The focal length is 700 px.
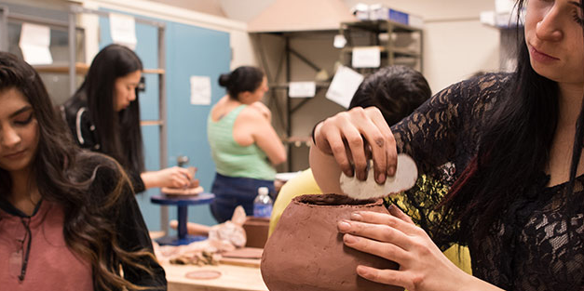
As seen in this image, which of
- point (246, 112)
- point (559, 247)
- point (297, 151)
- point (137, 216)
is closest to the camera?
point (559, 247)

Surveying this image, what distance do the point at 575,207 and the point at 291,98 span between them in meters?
6.20

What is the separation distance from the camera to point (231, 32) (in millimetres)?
6584

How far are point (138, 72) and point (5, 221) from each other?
65.5 inches

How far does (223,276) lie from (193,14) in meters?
3.93

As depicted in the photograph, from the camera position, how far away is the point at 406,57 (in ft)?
21.7

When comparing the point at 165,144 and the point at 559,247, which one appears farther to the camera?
the point at 165,144

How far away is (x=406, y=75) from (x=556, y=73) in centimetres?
91

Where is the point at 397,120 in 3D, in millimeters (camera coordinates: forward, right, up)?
(1951, 296, 70)

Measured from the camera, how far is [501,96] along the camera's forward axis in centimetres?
125

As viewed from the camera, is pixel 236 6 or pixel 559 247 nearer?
pixel 559 247

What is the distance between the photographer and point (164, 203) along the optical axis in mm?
3178

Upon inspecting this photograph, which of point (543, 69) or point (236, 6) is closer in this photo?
point (543, 69)

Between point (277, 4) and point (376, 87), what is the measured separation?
16.1ft

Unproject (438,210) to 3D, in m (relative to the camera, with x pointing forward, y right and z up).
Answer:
(1.25, 0.27, -0.12)

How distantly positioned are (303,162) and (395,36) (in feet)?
5.32

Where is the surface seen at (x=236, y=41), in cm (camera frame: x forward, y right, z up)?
(667, -53, 99)

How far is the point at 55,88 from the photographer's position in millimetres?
4595

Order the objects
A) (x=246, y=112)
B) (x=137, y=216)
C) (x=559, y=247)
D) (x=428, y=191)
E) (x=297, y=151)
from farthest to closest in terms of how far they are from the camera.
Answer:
1. (x=297, y=151)
2. (x=246, y=112)
3. (x=137, y=216)
4. (x=428, y=191)
5. (x=559, y=247)

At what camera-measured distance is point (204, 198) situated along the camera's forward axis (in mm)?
3175

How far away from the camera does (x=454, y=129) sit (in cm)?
130

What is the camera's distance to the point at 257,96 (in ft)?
14.1

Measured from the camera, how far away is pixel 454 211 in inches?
47.8
